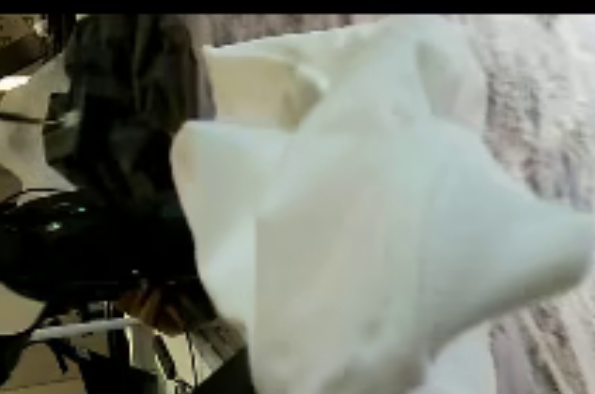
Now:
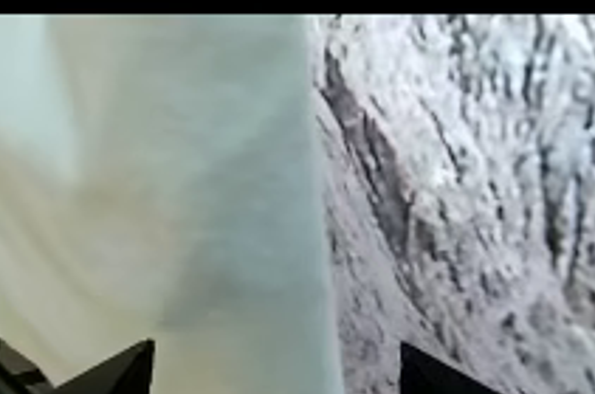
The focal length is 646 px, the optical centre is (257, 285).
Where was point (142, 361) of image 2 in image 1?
on the gripper
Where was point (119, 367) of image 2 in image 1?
on the gripper
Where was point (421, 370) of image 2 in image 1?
on the gripper
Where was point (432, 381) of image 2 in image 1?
on the gripper
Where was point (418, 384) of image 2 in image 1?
on the gripper
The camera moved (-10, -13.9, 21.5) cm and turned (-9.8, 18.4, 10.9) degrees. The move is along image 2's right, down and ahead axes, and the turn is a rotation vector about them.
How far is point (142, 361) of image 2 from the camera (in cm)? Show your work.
Same point in image 1: it moves with the camera, so can't triangulate
Estimated depth ≈ 15.5 cm
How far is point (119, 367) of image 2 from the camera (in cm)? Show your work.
Same point in image 1: it moves with the camera, so can't triangulate
Estimated depth ≈ 14.6 cm
